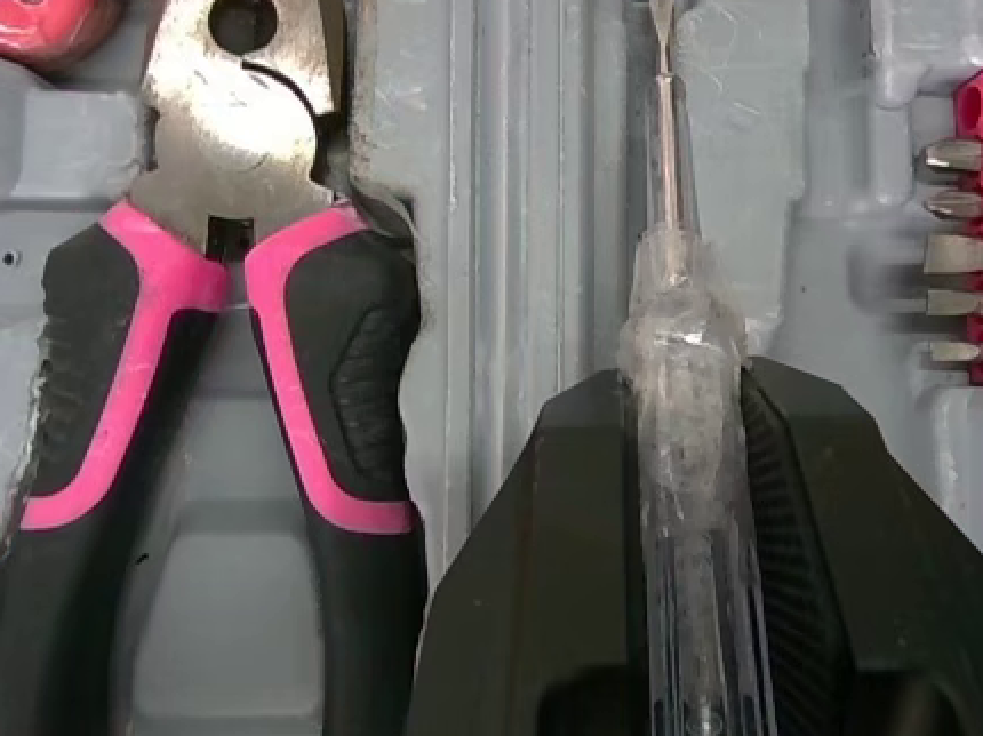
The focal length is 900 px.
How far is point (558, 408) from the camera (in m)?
0.090
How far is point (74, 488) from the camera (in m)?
0.109
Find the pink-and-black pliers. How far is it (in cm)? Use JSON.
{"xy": [245, 44], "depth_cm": 12.0}
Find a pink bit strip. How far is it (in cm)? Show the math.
Location: (179, 282)
Opposite edges: (98, 503), (170, 234)
Size in pixels = sqrt((170 - 98)**2 + (503 - 234)**2) = 278 px
Real size ~ 3.4 cm
Depth = focal length * real size / size in pixels = 900 * 3.4 / 278 = 11.0 cm
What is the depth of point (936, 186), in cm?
13.2
